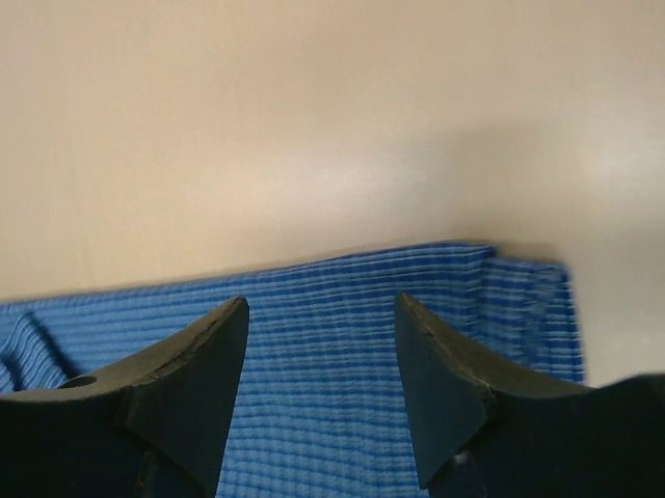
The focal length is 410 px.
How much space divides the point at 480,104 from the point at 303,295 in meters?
0.121

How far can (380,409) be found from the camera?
202 millimetres

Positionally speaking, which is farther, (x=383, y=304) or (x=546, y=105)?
(x=383, y=304)

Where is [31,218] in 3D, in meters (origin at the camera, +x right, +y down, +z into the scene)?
(-0.228, -0.025, 0.305)

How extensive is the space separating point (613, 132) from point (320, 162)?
0.120 metres

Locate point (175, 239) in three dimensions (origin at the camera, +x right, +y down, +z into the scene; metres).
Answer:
(-0.096, -0.008, 0.248)

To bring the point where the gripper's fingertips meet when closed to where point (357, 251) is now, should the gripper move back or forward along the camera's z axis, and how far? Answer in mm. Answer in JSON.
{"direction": "forward", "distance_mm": 50}

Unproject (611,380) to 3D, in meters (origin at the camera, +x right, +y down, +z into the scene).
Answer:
(0.111, 0.052, 0.163)

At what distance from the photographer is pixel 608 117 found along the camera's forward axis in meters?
0.148

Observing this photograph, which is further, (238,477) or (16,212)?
(16,212)

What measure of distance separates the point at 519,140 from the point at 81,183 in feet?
0.882

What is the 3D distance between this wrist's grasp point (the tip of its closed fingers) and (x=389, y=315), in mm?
56

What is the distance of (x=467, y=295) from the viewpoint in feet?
0.584

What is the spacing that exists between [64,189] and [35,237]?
0.056m

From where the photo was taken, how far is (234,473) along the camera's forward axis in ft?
0.812

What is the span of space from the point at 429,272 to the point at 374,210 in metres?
0.038

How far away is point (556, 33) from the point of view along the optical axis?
0.150m

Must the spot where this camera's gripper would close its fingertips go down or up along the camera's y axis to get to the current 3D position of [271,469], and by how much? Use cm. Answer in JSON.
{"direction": "down", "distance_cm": 10.6}

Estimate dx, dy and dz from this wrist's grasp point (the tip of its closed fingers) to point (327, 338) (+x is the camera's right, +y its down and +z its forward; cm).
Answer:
(0.2, 2.5, 6.0)

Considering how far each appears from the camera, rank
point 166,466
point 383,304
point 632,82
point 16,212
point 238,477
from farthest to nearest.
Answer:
point 16,212 → point 238,477 → point 383,304 → point 632,82 → point 166,466

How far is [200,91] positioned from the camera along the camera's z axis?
0.221m

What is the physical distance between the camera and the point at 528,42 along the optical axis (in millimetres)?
154

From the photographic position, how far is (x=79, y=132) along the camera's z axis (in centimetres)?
26.7

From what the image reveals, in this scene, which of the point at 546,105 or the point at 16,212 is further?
the point at 16,212

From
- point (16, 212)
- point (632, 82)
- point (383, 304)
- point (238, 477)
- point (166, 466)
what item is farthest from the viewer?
point (16, 212)

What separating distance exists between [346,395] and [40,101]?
11.06 inches

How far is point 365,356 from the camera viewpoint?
20.2cm
